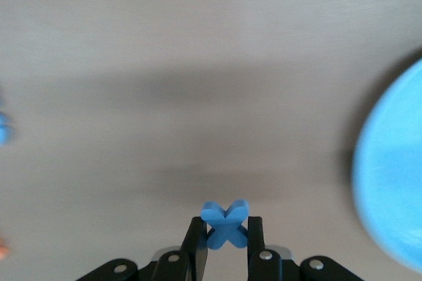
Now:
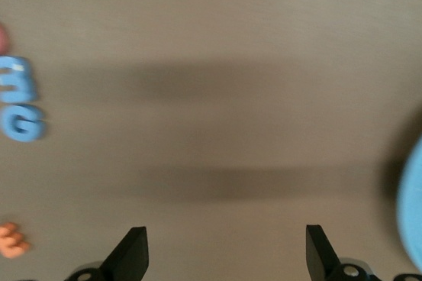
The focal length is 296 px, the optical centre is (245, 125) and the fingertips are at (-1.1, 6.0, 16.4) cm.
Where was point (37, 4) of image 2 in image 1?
out of view
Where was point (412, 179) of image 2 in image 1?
[363, 165]
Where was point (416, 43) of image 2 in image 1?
[359, 24]
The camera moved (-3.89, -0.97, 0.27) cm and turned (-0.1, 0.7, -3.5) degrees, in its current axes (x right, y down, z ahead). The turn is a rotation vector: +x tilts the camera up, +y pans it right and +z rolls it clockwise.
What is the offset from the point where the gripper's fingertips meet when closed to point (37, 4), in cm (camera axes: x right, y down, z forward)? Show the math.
In image 1: out of view, so can't triangulate
Depth ≈ 22.2 cm
Right of the camera ≈ -15.9 cm
Down from the camera ≈ -9.2 cm
Offset = (right, down, depth) - fingertips = (-15.9, -9.2, 22.2) - (-1.1, 6.0, 16.4) = (-14.8, -15.2, 5.8) cm
Between the fingers? no
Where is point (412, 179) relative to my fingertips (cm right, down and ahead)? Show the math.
In image 1: (363, 165)
Lens distortion: small
Without the rotation = (363, 165) rotated by (0.1, -0.7, 3.5) degrees = (356, 171)
Shift in x = 356 - 412 = -56 px
Pixels from centre = 356 - 245 = 111 px
Depth = (focal length * move right - pixels from centre * move ahead) / shift = (296 * (-3.89) - 111 * 0.27) / (-56) = (-1151.44 - 29.97) / (-56) = -1181.41 / (-56) = 21.1 cm
Right of the camera = (x - centre x) * depth / focal length = (412 - 245) * 21.1 / 296 = 11.9 cm
Down from the camera = (y - centre y) * depth / focal length = (179 - 125) * 21.1 / 296 = 3.8 cm
Offset = (right, down, depth) - fingertips = (11.9, 3.8, 21.1) - (-1.1, 6.0, 16.4) = (13.0, -2.2, 4.7) cm
Between the fingers? no
